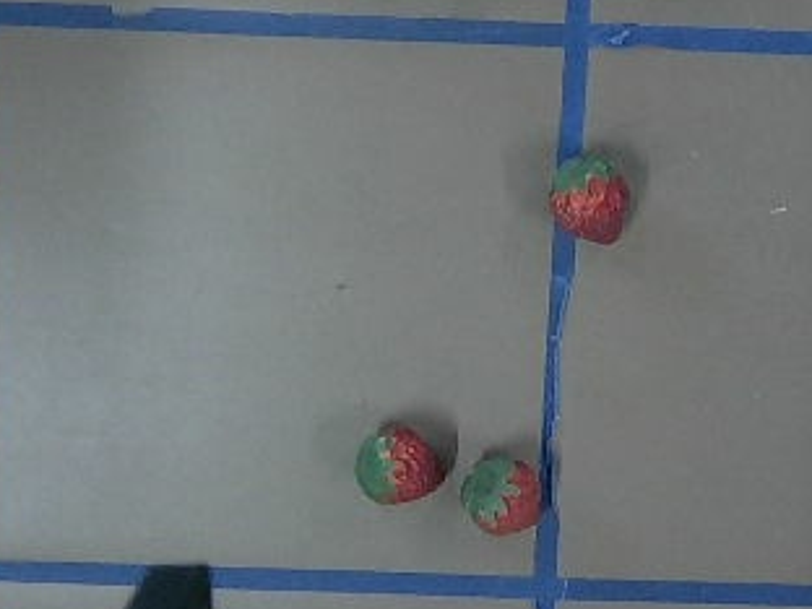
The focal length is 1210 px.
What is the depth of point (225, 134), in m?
0.495
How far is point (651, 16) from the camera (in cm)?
49.3
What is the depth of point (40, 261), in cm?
49.8
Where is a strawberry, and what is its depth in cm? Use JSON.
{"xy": [592, 193], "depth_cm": 47.2}
